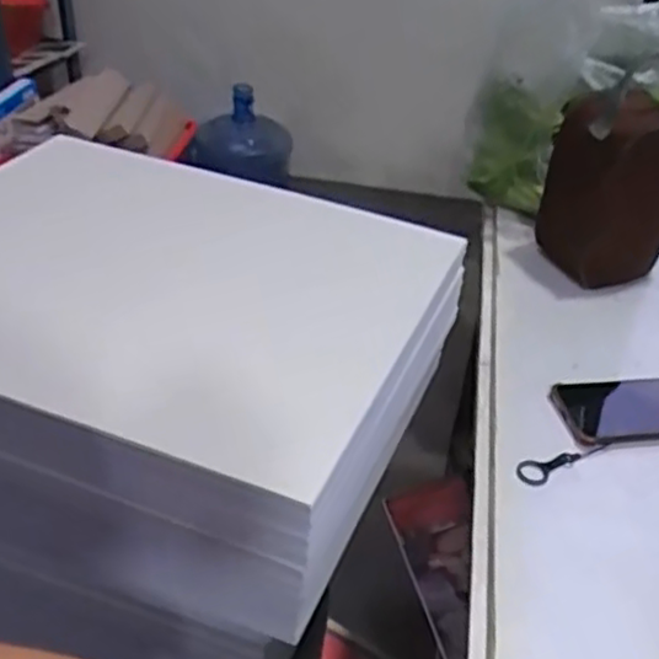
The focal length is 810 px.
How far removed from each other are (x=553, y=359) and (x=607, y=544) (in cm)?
19.0

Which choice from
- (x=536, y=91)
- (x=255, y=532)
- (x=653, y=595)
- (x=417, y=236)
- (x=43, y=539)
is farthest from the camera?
(x=536, y=91)

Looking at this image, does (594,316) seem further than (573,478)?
Yes

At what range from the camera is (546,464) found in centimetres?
65.9

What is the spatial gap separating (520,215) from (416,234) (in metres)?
0.386

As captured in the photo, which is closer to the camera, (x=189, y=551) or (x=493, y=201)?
(x=189, y=551)

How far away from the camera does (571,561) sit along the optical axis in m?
0.653

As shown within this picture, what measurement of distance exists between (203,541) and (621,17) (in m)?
0.797

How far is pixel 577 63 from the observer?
37.44 inches

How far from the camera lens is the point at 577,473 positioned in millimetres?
664

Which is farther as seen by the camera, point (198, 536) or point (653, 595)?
point (653, 595)

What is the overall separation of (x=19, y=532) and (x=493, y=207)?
72.7 centimetres

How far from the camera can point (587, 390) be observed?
0.741 meters

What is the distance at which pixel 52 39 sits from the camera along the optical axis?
92.79 inches

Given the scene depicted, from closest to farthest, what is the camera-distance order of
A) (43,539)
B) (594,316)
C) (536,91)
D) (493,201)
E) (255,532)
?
(255,532), (43,539), (594,316), (536,91), (493,201)

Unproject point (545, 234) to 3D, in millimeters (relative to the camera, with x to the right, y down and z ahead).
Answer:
(259, -114, 961)

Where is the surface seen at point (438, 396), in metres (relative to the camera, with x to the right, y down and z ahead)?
(0.242, 0.149, 1.778)

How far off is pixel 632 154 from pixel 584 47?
0.197m

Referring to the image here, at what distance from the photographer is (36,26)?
91.61 inches

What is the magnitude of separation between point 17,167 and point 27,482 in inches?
15.61

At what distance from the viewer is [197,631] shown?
0.592 metres

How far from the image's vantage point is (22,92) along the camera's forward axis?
5.561ft

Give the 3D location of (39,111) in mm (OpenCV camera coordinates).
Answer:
(-559, -422, 1619)
